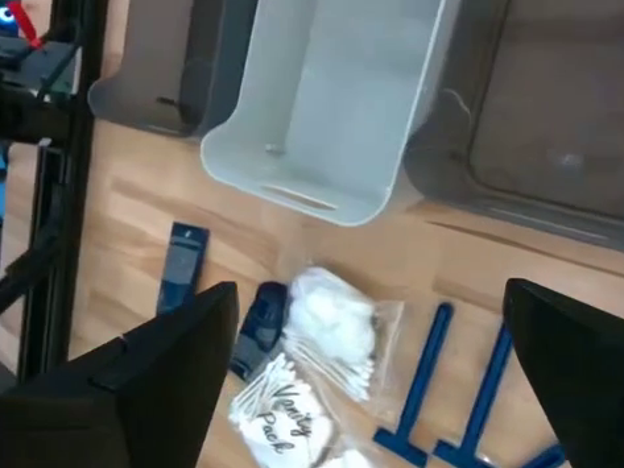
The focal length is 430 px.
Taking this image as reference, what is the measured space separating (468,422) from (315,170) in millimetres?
201

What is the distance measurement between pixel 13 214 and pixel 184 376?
654 mm

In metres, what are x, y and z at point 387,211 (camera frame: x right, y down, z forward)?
(0.040, -0.012, 0.226)

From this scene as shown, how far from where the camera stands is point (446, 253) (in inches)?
10.93

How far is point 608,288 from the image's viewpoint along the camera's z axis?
0.226 m

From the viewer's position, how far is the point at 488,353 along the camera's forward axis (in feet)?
0.868

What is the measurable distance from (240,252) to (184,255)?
0.061 m

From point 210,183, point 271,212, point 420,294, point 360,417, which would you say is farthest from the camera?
point 210,183

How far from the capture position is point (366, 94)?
0.302 meters

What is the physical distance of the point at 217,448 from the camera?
0.408 m

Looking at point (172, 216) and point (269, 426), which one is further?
point (172, 216)

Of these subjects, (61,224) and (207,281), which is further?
(61,224)

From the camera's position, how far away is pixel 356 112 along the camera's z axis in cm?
30.7

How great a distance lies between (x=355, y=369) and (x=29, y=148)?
520 millimetres

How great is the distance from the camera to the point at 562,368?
82 mm

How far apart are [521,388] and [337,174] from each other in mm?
187

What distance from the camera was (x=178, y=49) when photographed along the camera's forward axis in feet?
1.317

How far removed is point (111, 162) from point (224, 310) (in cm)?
44.1

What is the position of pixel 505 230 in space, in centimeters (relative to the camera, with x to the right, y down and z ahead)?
(11.9, -0.2, 25.6)

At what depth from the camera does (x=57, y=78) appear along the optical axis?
18.52 inches

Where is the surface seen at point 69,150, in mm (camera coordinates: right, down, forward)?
(-266, -92, 489)

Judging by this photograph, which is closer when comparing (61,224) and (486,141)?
(486,141)

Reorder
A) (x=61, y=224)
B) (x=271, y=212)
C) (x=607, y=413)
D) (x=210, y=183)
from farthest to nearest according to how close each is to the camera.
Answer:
1. (x=61, y=224)
2. (x=210, y=183)
3. (x=271, y=212)
4. (x=607, y=413)
